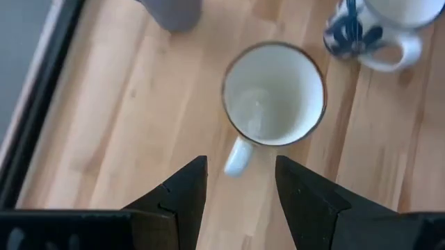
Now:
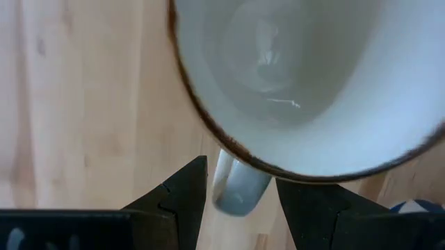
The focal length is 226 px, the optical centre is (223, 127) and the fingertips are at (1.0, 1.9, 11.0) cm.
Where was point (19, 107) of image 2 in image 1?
[108, 124]
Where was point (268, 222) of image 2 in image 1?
[251, 225]
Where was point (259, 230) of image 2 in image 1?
[245, 231]
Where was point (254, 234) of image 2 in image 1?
[241, 235]
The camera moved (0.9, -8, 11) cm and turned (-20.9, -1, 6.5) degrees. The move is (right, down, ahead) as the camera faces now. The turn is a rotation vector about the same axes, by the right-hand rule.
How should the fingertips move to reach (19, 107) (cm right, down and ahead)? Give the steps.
Same point in image 1: (108, 124)
Lens distortion: small
Without the rotation = (108, 124) rotated by (20.9, 1, -6.5) degrees = (101, 52)
Disparity in x = 101 - 19 = 82 px
Pixels from centre = 101 - 223 = -122 px
Depth = (focal length * move right - pixels from centre * move ahead) / disparity = (226 * 0.9 - (-122) * 11) / 82 = (203.4 - (-1342)) / 82 = 1545.4 / 82 = 18.8 cm
Right of the camera: about -17.2 cm
Down from the camera: about -1.7 cm
Offset = (right, down, depth) - fingertips = (-17.2, -1.7, 18.8) - (1.0, 1.9, 11.0) = (-18.2, -3.6, 7.8) cm
Between the fingers? no
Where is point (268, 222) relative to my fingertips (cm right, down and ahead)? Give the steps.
Same point in image 1: (251, 225)
Lens distortion: small
Without the rotation = (251, 225) rotated by (20.9, 1, -6.5) degrees = (258, 134)
Disparity in y = 134 - 222 = -88 px
Pixels from centre = 134 - 127 = 7 px
Depth = (focal length * move down - pixels from centre * move ahead) / disparity = (226 * (-8) - 7 * 11) / (-88) = (-1808 - 77) / (-88) = -1885 / (-88) = 21.4 cm
Right of the camera: about 4.2 cm
Down from the camera: about 9.2 cm
Offset = (right, down, depth) - fingertips = (4.2, 9.2, 21.4) - (1.0, 1.9, 11.0) = (3.2, 7.3, 10.4) cm
Between the fingers? no
